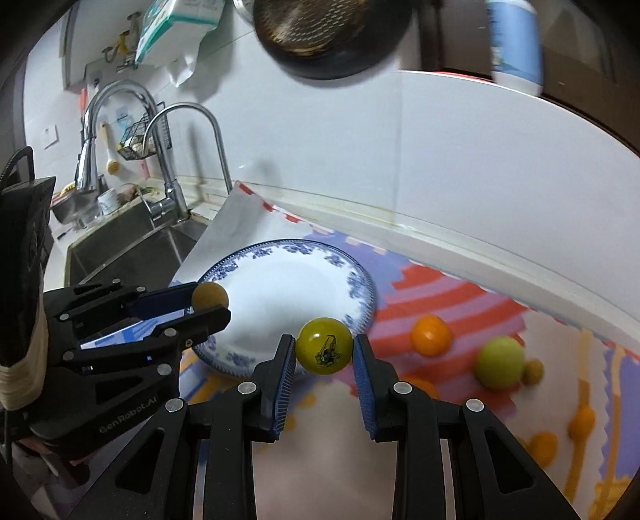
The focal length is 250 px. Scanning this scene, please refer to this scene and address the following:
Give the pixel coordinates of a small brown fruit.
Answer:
[534, 371]

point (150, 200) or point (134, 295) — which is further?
point (150, 200)

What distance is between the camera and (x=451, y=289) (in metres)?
0.272

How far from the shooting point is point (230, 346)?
228 millimetres

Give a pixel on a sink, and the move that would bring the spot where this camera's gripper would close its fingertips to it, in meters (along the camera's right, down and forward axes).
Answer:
(120, 248), offset (-0.534, -0.108, 0.354)

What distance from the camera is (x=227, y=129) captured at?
15.55 inches

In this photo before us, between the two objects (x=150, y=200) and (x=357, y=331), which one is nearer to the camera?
(x=357, y=331)

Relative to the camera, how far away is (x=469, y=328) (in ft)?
0.759

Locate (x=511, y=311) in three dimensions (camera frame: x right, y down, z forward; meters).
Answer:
(0.226, 0.043, 0.231)

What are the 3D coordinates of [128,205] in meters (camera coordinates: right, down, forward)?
(-0.756, -0.271, 0.708)

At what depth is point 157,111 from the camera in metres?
0.356

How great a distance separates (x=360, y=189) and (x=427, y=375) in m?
0.245

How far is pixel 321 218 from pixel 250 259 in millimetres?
124

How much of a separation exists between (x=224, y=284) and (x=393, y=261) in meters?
0.221

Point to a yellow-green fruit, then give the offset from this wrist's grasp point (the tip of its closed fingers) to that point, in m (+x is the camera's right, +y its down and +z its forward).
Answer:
(324, 351), offset (-0.001, -0.001, -0.017)

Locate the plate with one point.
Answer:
[288,276]

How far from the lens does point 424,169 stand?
0.250m

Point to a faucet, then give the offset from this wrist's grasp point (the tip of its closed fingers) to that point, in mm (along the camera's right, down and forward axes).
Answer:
(161, 153), offset (-365, -310, 286)

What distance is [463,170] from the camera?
0.726ft

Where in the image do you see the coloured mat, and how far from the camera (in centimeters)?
(440, 288), 27.6 centimeters

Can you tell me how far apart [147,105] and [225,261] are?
0.417 meters

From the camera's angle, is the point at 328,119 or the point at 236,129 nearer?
the point at 328,119

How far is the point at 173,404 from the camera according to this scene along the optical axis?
0.062 m
